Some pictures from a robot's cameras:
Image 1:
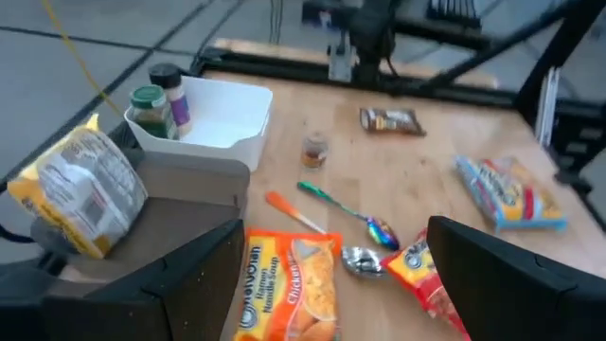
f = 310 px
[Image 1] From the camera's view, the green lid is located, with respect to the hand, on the left.
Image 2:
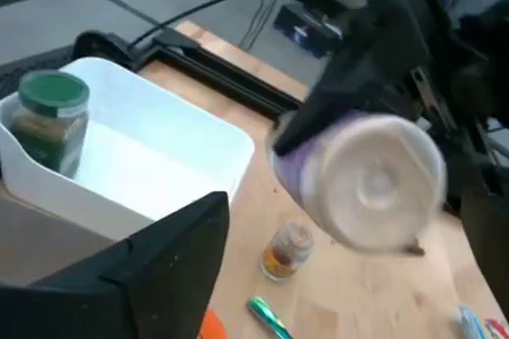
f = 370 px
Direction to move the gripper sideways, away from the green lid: right.
